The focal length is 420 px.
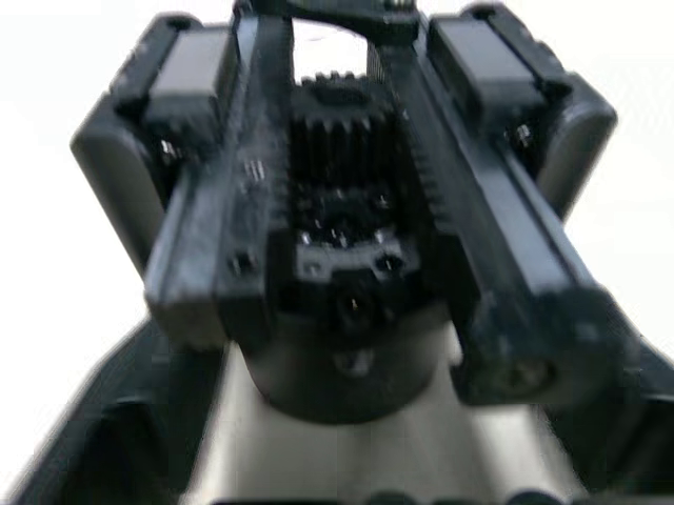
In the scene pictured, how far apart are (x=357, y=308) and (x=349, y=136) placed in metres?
0.03

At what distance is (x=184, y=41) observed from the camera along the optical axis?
0.07 m

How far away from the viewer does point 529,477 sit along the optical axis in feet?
0.26

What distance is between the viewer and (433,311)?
0.06 meters

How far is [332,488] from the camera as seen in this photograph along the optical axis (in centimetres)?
8.1

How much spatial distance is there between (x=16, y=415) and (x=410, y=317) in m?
0.09

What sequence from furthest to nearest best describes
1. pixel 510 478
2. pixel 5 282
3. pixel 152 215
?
pixel 5 282
pixel 510 478
pixel 152 215

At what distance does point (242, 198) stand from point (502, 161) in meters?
0.03

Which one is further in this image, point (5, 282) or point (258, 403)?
point (5, 282)

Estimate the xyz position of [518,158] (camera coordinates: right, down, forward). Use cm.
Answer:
(2.6, -1.4, 6.1)

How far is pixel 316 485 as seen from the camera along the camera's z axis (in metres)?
0.08

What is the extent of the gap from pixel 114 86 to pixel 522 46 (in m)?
0.06

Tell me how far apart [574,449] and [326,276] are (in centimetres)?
5.0

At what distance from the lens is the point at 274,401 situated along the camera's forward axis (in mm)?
90

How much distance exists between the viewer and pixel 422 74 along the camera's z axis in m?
0.07

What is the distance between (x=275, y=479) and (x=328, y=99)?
73 mm

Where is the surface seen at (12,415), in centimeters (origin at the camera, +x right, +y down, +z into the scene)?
(-7.3, 3.7, 9.1)

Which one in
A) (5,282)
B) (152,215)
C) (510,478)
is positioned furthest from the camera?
(5,282)

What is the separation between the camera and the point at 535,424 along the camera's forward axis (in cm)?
8.8

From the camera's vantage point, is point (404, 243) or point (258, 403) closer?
point (404, 243)

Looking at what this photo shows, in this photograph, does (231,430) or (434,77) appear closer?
(434,77)

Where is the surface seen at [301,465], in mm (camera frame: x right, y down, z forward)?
(-8, 44, 84)

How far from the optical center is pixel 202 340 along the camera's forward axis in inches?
2.05
